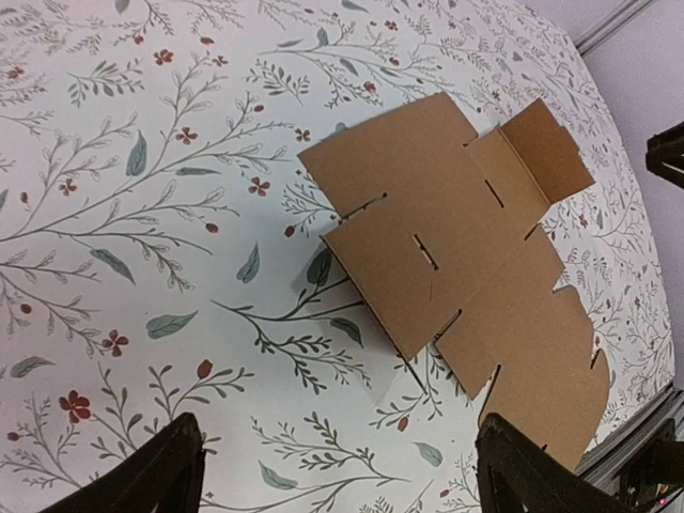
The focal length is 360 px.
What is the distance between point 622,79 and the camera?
532 millimetres

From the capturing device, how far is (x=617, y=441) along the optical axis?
305 mm

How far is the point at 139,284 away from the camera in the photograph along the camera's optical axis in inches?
7.45

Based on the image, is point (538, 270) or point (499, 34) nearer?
point (538, 270)

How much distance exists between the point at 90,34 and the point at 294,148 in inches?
8.02

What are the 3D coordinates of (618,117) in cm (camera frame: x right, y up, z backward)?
(56.4, 27.0, -55.4)

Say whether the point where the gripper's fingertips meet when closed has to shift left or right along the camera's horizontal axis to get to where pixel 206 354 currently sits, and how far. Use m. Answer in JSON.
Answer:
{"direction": "left", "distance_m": 0.076}

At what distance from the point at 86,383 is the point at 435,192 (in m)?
0.28

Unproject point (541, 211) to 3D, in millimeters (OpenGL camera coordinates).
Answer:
(206, 40, -332)

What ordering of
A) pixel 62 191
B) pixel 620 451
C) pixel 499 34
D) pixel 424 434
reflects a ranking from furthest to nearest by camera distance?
pixel 499 34
pixel 620 451
pixel 424 434
pixel 62 191

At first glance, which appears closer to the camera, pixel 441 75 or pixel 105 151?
pixel 105 151

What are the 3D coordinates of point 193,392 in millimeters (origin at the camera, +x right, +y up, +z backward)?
(-82, -80, -184)

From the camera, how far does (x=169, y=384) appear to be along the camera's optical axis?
0.592ft

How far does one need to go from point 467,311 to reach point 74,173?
11.60 inches

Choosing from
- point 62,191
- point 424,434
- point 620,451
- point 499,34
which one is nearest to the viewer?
point 62,191

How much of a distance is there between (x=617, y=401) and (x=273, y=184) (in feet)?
1.45

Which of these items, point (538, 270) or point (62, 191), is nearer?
point (62, 191)

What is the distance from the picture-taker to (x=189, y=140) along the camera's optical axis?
224mm

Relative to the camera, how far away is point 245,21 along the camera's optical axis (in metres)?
0.27

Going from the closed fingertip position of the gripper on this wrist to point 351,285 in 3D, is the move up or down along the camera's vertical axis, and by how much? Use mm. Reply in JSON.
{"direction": "up", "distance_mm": 30}

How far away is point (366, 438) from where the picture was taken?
21.2 cm

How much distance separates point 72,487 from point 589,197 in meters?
0.58

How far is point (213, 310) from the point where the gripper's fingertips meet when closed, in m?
0.13

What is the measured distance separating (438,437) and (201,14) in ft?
1.27

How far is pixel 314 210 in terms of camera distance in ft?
0.80

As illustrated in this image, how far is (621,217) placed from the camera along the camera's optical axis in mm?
420

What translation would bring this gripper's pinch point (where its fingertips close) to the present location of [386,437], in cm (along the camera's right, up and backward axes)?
(3.1, -7.0, -12.4)
